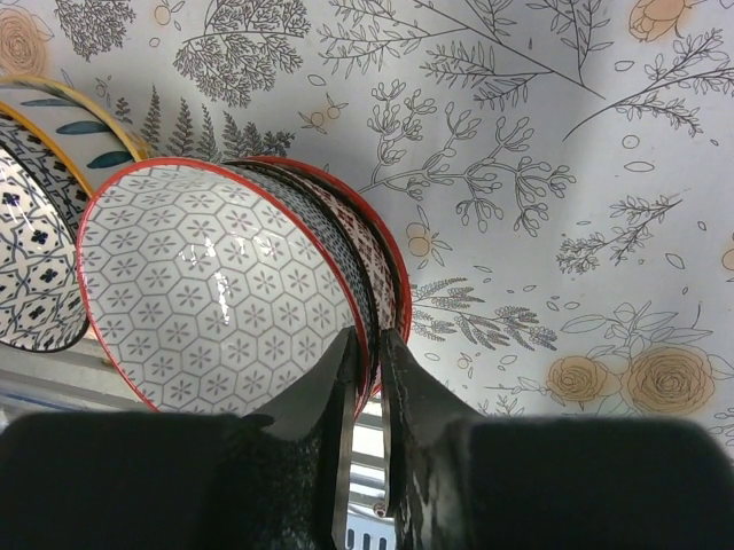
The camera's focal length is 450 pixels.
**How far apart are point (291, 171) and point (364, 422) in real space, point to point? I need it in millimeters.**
165

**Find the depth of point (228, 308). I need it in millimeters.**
201

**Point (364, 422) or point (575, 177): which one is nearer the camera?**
point (575, 177)

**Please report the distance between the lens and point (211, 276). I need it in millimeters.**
194

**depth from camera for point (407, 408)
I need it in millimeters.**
82

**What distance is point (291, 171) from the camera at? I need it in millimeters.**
163

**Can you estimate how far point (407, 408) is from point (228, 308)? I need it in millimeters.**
139

